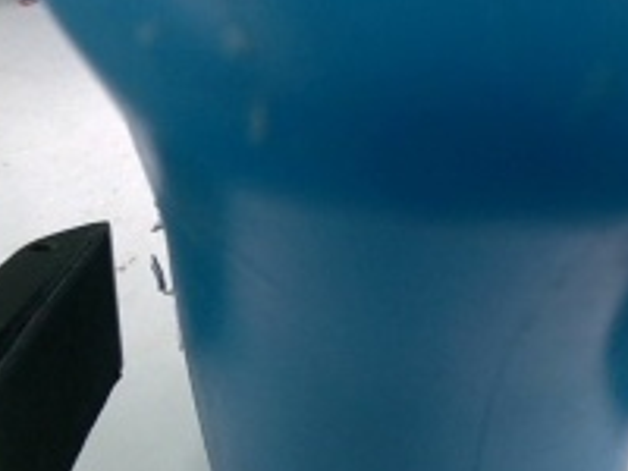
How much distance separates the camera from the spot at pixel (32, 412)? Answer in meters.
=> 0.073 m.
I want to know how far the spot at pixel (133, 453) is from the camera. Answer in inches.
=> 6.8 in.
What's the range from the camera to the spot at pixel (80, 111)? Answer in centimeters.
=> 29.1 cm.
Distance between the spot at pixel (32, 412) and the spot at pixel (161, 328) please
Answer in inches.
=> 5.1 in.
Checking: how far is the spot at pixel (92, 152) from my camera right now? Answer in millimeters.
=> 269 mm.
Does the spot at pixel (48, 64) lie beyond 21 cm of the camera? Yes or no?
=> Yes.
